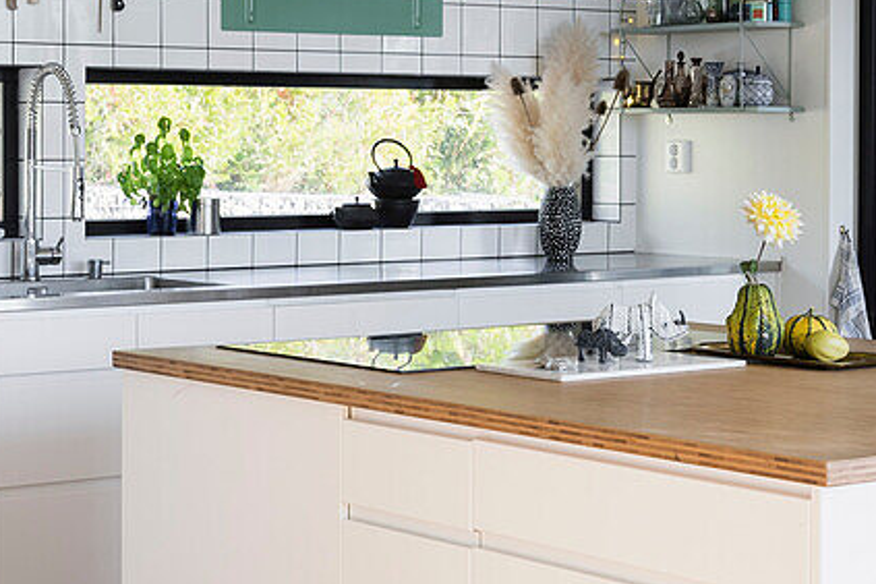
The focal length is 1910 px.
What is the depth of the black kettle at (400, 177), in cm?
546.9
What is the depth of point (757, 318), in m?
3.389
